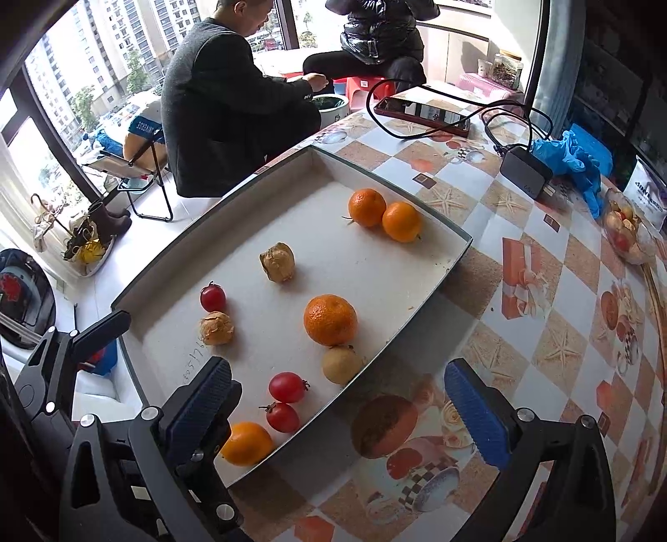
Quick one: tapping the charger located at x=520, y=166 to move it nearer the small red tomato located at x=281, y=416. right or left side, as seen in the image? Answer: right
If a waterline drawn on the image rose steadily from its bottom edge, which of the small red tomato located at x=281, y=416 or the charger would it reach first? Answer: the small red tomato
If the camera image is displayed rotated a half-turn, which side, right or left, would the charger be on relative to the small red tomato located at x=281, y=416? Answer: left
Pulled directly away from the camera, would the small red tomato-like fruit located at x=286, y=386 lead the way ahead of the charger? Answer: no
